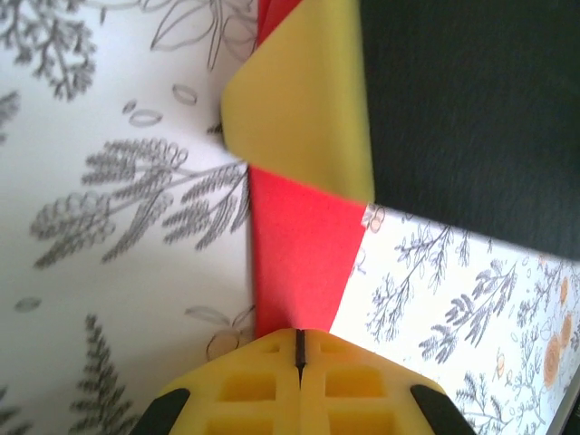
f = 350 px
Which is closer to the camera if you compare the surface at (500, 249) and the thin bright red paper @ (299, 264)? That would be the thin bright red paper @ (299, 264).
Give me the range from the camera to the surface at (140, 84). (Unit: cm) Approximately 7.0 cm.
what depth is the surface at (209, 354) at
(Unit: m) Somewhere near 0.082 m.
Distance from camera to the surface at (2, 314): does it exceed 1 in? yep
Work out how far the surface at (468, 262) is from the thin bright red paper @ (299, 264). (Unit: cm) approx 10.8 cm
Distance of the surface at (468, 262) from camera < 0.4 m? yep
